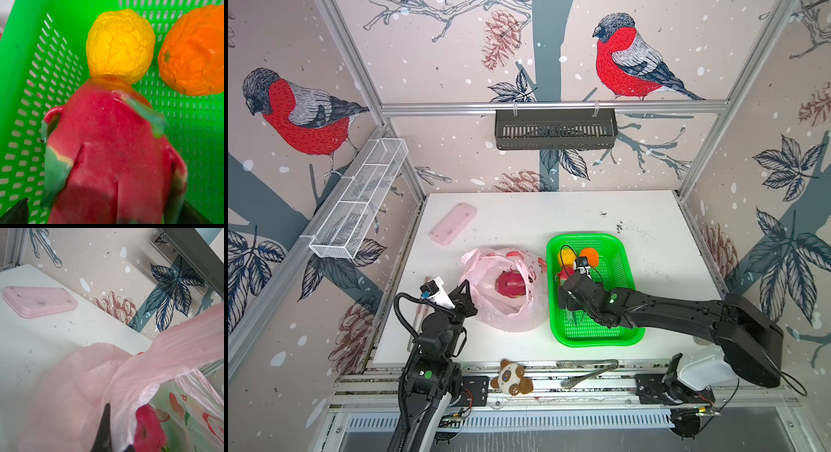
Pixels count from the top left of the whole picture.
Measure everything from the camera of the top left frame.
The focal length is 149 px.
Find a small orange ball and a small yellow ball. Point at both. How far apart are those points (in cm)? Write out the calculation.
Small orange ball: at (206, 49), depth ≈ 11.1 cm
Small yellow ball: at (120, 44), depth ≈ 12.6 cm
Difference in the image plane ≈ 6.5 cm
Depth difference = 12.6 − 11.1 = 1.5 cm
Straight-line distance = √(difference in the image plane² + depth difference²) = √(6.5² + 1.5²) = 6.7 cm
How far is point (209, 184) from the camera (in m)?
0.148
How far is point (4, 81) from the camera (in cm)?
9.6
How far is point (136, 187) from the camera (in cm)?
7.6
